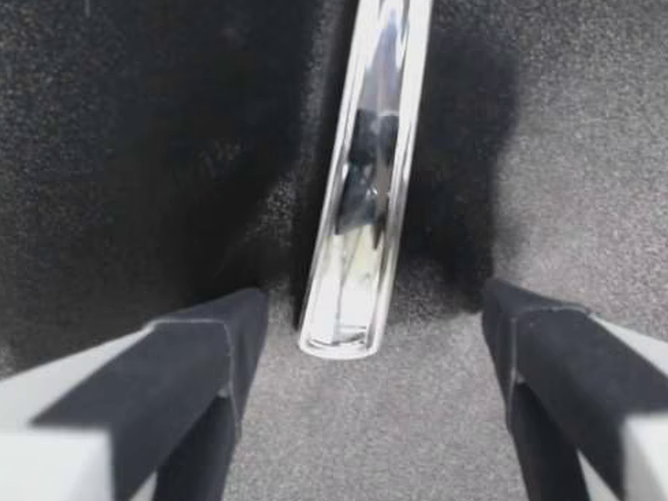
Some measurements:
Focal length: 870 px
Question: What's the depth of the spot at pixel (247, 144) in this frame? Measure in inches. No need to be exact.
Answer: 6in

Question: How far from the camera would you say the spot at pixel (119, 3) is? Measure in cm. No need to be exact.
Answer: 13cm

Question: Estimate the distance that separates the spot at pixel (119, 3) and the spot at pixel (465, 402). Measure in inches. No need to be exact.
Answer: 4in

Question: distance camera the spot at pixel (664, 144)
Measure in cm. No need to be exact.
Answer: 15cm

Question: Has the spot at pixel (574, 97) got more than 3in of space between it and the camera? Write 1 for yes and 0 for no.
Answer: 1

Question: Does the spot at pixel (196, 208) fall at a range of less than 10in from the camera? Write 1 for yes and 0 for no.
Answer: 1

